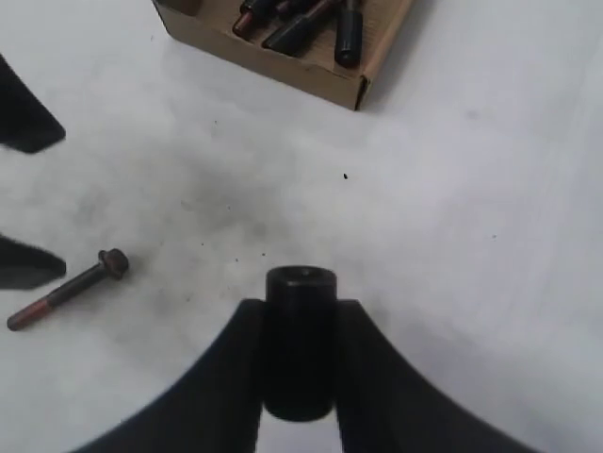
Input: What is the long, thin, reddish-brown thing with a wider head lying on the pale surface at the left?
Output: It is a bolt with a flanged head.
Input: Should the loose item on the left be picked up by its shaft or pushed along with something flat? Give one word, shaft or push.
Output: Shaft
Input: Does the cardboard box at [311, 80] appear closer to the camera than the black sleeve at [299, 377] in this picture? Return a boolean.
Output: false
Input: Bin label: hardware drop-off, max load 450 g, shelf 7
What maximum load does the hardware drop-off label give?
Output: The label gives a maximum load of 450 g.
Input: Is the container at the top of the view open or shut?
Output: It is open, with its contents visible from above.
